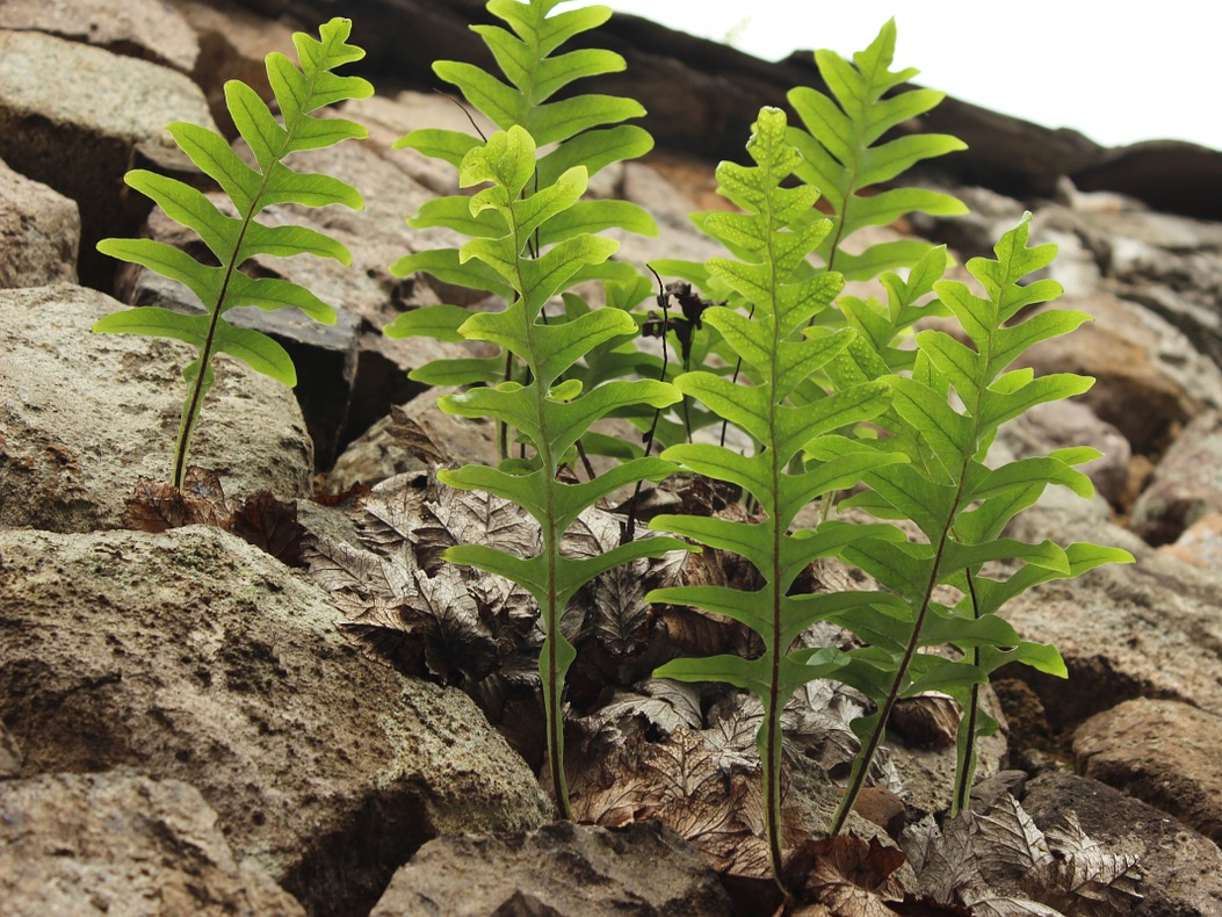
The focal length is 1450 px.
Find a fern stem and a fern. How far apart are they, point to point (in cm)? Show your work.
Fern stem: at (893, 690), depth ~ 44.5 cm
Fern: at (774, 435), depth ~ 42.6 cm
Offset across the image ~ 8.7 cm
Depth offset = 44.5 - 42.6 = 1.9 cm
Total distance = sqrt(offset across the image**2 + depth offset**2) = sqrt(8.7**2 + 1.9**2) = 8.9 cm
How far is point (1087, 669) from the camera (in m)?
0.638
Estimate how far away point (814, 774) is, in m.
0.500
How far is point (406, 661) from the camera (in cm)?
45.4
